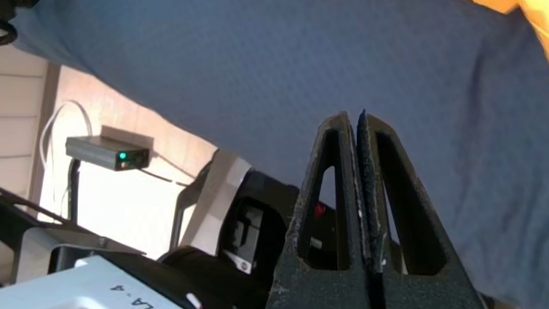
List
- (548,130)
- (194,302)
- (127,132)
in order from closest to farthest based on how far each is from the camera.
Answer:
(548,130)
(194,302)
(127,132)

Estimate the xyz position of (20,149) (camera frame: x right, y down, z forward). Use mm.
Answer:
(-762, -17, 1473)

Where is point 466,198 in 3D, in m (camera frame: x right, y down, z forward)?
(0.103, 0.024, 0.243)

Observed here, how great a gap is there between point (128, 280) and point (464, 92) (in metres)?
0.363

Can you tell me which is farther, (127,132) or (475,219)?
(127,132)

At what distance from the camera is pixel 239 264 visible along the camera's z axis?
811 mm

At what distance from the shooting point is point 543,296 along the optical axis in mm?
241

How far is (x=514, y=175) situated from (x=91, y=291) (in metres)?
0.369

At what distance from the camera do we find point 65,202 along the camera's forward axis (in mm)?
1477

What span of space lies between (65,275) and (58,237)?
0.080 metres

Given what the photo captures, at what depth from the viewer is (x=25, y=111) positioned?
56.76 inches

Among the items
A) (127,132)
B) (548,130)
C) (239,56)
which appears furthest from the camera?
(127,132)

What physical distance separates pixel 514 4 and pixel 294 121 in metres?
0.147

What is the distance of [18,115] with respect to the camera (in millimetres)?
1431

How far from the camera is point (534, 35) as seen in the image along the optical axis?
20.6 centimetres

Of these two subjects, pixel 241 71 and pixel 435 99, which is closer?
pixel 435 99

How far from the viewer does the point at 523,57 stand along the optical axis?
0.210 metres

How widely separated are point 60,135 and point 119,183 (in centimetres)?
29.8

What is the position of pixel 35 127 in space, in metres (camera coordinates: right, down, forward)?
(-0.726, -0.082, 1.484)

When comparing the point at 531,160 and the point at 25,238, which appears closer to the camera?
the point at 531,160

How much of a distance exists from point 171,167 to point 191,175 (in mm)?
70

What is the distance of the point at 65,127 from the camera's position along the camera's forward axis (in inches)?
57.12

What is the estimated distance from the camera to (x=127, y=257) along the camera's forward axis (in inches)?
19.86
